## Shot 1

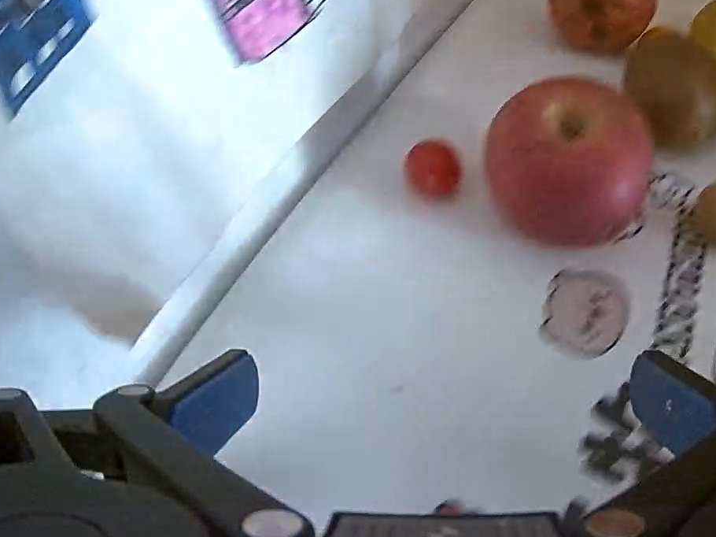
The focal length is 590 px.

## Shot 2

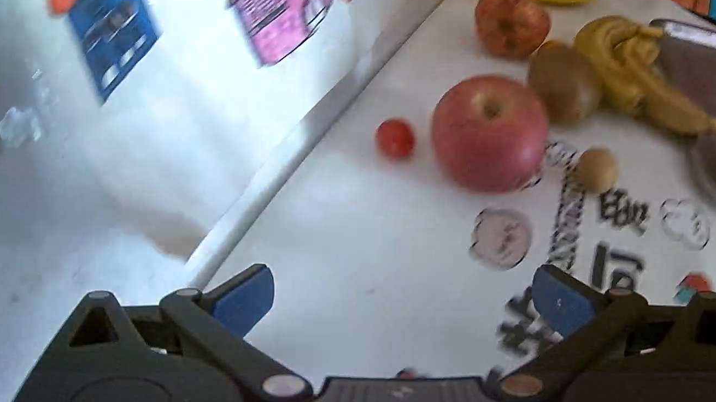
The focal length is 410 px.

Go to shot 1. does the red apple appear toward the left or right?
right
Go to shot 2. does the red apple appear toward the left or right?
right
